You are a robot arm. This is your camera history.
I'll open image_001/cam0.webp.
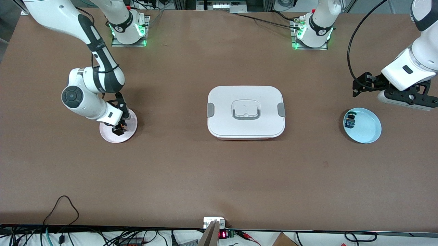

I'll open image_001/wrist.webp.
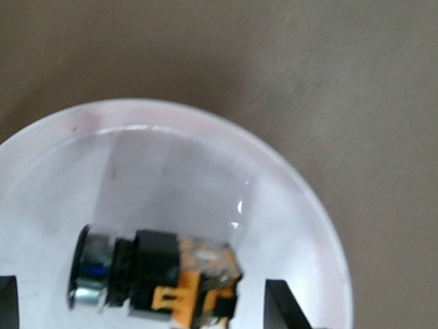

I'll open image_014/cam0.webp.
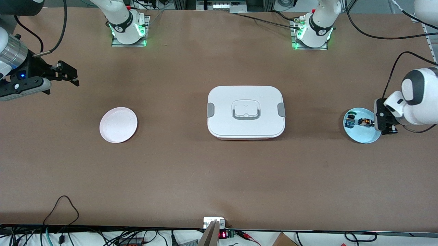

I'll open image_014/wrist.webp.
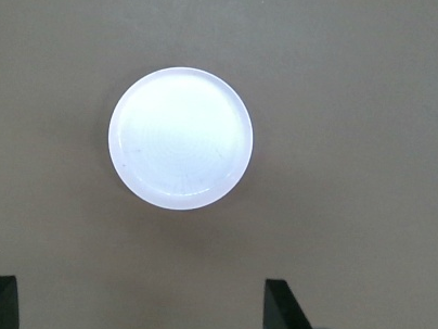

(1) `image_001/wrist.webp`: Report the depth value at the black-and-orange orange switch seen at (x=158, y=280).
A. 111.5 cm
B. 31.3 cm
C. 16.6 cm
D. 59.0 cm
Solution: C. 16.6 cm
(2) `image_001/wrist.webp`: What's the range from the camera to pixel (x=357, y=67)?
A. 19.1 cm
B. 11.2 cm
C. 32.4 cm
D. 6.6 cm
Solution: A. 19.1 cm
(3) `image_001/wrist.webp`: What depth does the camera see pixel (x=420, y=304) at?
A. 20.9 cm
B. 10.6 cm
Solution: A. 20.9 cm
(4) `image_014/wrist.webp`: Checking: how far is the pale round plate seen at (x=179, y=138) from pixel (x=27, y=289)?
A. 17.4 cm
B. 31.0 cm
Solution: B. 31.0 cm
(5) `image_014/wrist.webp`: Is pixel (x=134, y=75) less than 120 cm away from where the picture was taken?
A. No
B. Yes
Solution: B. Yes
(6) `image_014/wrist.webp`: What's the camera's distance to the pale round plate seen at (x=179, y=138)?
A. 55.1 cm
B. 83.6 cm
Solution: A. 55.1 cm
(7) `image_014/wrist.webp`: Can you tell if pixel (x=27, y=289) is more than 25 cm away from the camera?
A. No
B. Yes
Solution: B. Yes
